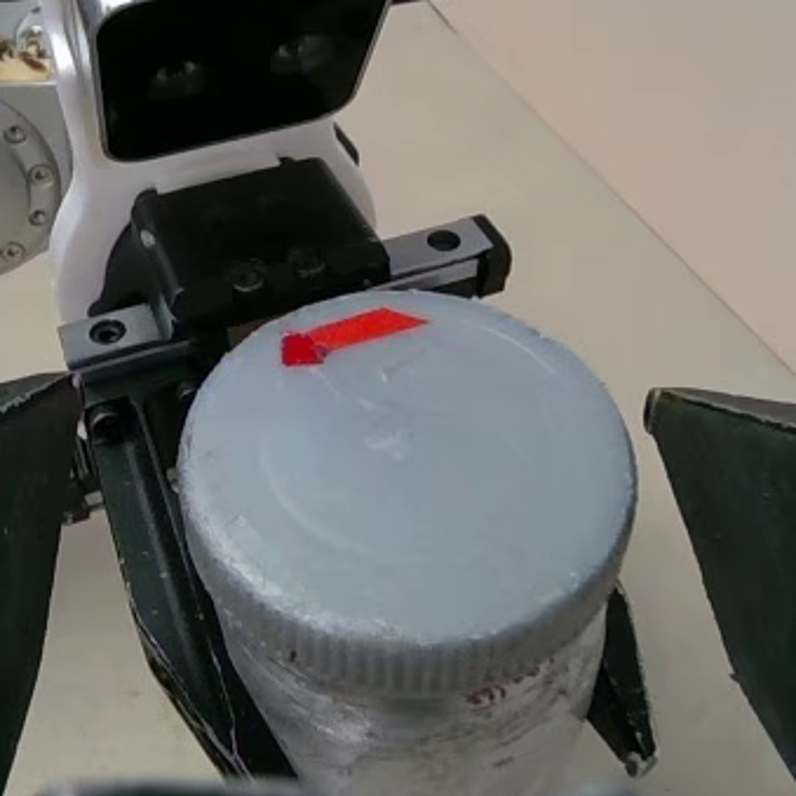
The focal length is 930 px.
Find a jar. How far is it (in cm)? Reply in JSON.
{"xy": [405, 555], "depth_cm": 8.8}
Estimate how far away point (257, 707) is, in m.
0.106
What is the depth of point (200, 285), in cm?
14.3
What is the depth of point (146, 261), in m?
0.151
